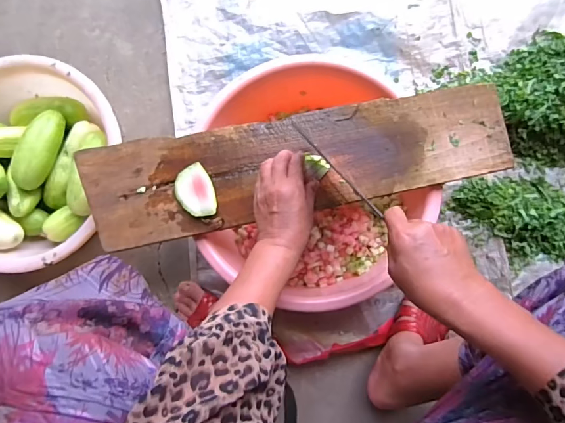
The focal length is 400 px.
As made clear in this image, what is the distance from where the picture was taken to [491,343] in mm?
347

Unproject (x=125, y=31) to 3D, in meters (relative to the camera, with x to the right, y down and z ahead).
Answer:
(-0.325, -0.373, 0.818)

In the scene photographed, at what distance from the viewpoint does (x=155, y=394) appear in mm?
313

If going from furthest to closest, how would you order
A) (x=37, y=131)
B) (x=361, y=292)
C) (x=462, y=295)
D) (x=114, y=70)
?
1. (x=114, y=70)
2. (x=37, y=131)
3. (x=361, y=292)
4. (x=462, y=295)

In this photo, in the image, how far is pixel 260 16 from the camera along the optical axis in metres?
0.78

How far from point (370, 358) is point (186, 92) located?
2.021ft

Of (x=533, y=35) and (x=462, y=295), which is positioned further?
(x=533, y=35)

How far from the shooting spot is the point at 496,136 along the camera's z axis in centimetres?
56.7

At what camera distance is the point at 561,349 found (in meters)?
0.33

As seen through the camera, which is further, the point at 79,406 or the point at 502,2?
the point at 502,2

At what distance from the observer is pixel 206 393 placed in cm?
33.5

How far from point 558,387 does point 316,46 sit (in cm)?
66.3

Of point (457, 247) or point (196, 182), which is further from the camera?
point (196, 182)

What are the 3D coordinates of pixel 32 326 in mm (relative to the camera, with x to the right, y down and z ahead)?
(-219, 101, 347)

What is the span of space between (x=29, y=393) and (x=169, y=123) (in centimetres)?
57.1

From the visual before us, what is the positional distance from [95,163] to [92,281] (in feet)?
0.73

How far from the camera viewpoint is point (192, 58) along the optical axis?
78.5 cm

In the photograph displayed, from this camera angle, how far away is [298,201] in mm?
493

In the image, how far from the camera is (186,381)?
333mm

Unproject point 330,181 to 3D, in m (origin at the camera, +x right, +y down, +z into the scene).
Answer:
(0.069, -0.043, 0.574)

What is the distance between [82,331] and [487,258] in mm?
649

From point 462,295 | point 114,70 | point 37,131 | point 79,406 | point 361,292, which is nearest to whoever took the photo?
point 79,406

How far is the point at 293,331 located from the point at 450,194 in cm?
37.8
